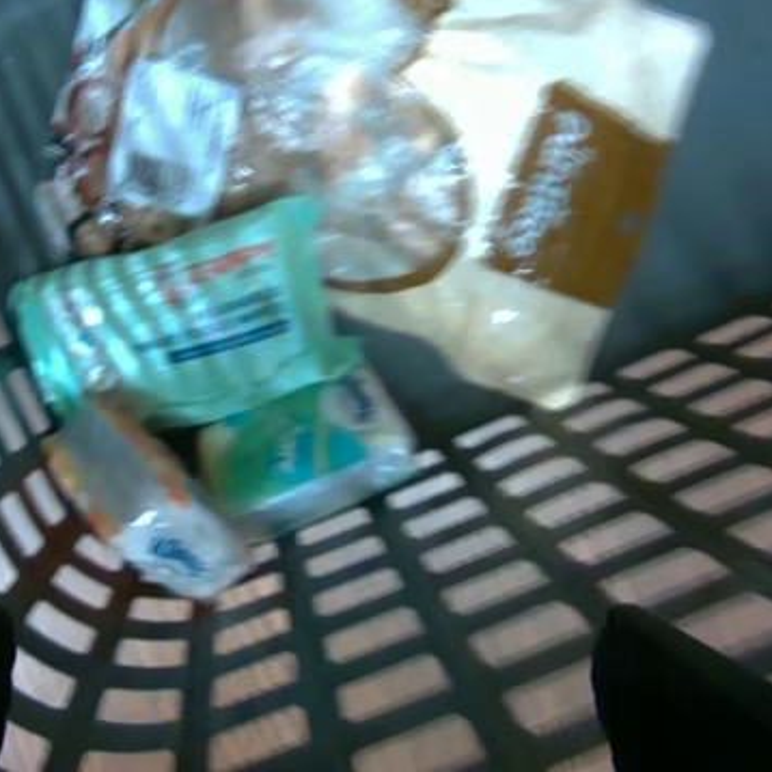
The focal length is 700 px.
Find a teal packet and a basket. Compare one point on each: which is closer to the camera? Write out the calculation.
Teal packet: pixel (188, 326), depth ≈ 26.0 cm
Basket: pixel (749, 499), depth ≈ 18.9 cm
Depths: 18.9 < 26.0
Closer: basket
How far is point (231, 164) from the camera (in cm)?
25.7
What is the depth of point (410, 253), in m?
0.271
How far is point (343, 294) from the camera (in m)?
0.286
